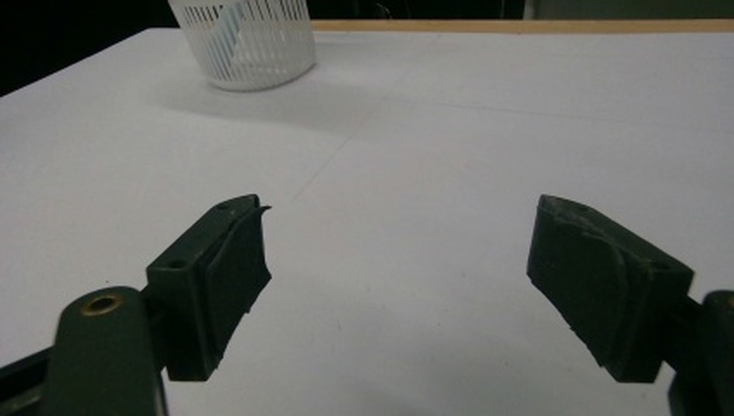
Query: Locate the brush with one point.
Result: brush not visible
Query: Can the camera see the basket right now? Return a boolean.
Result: true
